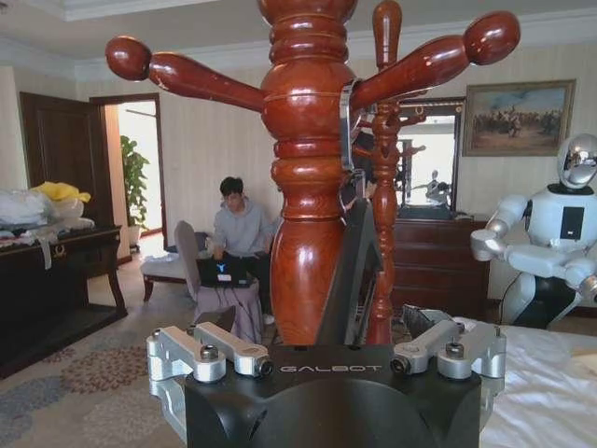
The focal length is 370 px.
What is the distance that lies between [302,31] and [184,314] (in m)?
3.305

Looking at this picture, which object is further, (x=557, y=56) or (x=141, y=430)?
(x=557, y=56)

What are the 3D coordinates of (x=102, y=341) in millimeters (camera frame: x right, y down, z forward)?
(-1514, 852, 2774)

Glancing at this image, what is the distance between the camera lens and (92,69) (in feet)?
13.732

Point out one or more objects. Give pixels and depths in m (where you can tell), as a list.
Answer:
- red wooden coat stand (307, 168): 0.304 m
- black clothes hanger (350, 270)

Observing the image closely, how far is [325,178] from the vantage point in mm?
305

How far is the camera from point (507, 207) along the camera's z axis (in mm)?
1676

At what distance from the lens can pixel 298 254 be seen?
1.026 feet

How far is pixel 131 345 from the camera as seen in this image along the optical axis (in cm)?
271.0

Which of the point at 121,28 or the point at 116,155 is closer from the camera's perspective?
the point at 121,28

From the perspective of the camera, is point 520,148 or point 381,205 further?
point 520,148

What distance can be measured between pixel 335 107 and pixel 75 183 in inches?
179.17

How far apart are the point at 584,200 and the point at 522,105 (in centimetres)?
192.9

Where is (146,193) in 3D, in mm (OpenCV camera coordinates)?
(-1970, -454, 4681)

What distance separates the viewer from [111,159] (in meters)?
4.509

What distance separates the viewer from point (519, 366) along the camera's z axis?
1.272 metres

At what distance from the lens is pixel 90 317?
3.030 meters

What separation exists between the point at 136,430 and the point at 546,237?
7.071 ft
